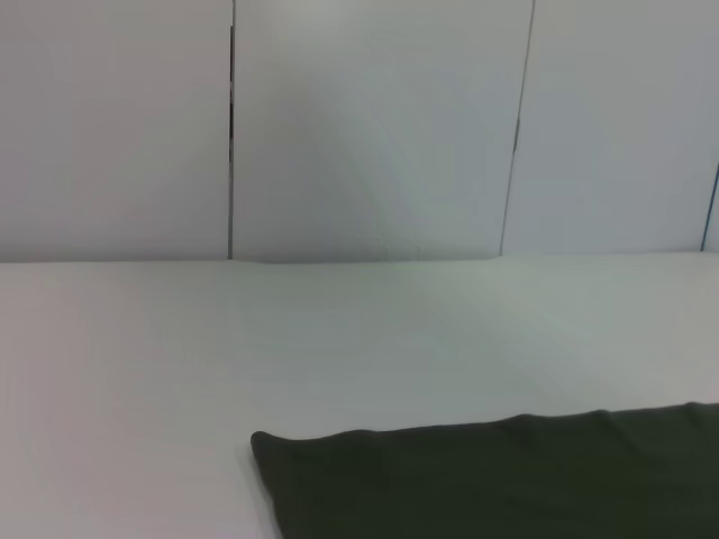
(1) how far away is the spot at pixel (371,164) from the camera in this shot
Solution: Roughly 35.4 in.
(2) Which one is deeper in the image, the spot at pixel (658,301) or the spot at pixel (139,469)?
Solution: The spot at pixel (658,301).
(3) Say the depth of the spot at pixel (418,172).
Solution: Roughly 36.2 in.
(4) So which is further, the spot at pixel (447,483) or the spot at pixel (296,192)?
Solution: The spot at pixel (296,192).
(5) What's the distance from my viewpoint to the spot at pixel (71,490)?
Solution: Roughly 16.0 in.
